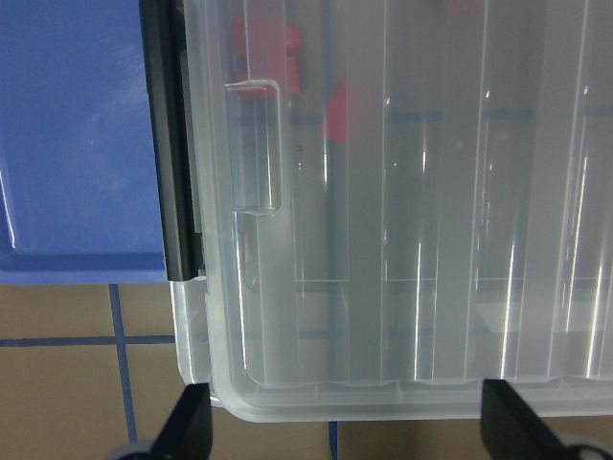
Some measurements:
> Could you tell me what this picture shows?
A ridged, translucent plastic cover or container sits on a tan tiled surface beside a blue plastic item, with red shapes visible through it and dark gripper tips at the bottom edge.
> From this vantage point, how far off is pixel column 495, row 374 in cm?
approximately 33.5 cm
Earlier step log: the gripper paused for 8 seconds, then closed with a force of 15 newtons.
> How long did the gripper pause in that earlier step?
It paused for 8 seconds.
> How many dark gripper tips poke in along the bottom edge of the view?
Two dark gripper tips poke in along the bottom edge.
> how far away is the point seen at column 76, row 144 from the camera in this shot
Measure in cm.
approximately 44.4 cm
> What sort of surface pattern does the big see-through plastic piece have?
It has broad, straight parallel ridges running along it.
